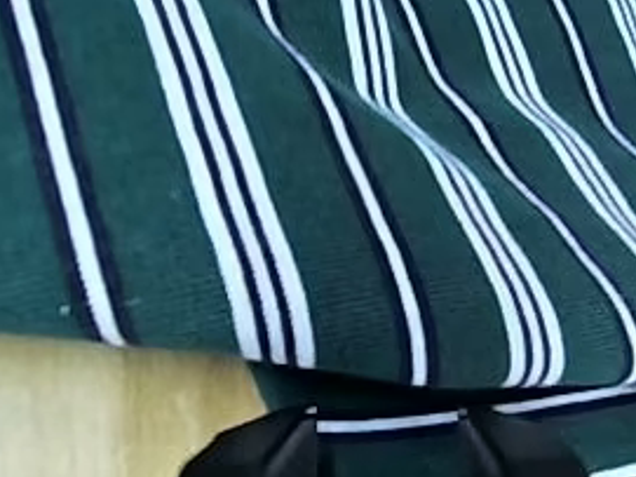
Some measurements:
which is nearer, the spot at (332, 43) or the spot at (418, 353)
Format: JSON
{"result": "spot at (418, 353)"}
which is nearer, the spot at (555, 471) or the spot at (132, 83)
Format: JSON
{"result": "spot at (555, 471)"}
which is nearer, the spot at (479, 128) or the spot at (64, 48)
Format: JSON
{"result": "spot at (64, 48)"}
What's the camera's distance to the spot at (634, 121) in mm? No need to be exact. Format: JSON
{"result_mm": 148}
